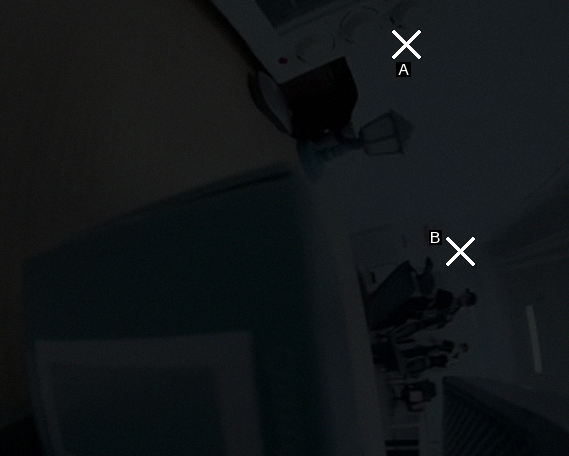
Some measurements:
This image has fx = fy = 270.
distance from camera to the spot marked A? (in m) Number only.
0.63

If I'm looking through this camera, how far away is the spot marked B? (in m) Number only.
4.45

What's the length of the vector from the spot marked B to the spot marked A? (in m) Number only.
4.83

